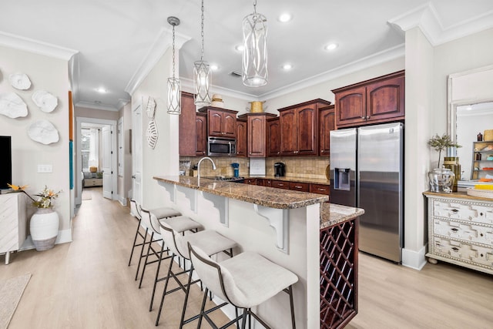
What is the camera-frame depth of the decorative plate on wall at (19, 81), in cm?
305.3
